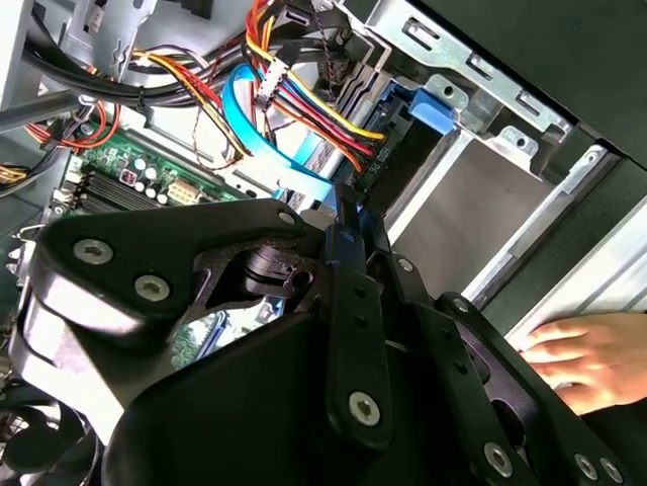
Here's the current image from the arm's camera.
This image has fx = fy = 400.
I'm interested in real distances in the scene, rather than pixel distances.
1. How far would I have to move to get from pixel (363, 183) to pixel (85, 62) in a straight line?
approximately 7.2 inches
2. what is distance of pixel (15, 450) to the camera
approximately 11.4 inches
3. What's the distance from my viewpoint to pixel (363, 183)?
approximately 6.2 inches
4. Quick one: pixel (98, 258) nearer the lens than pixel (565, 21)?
yep
